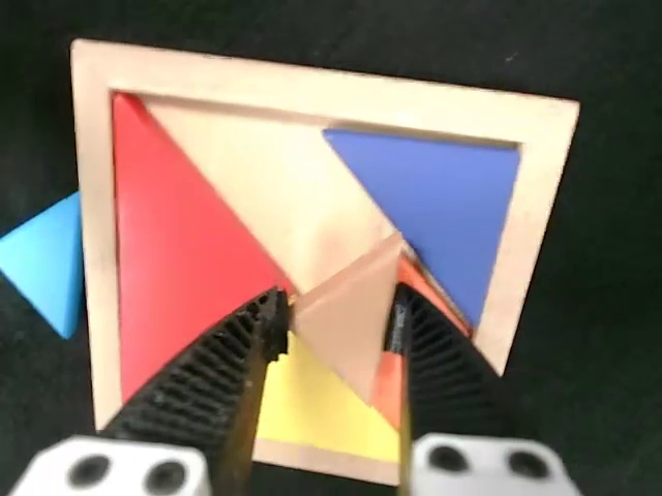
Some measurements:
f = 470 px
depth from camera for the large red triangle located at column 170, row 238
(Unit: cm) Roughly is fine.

13 cm

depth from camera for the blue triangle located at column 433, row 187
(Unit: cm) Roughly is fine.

12 cm

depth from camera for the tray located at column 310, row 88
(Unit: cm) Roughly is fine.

11 cm

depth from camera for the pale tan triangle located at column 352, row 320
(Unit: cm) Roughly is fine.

12 cm

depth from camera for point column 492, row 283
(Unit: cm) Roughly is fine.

13 cm

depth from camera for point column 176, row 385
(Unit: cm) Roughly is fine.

9 cm

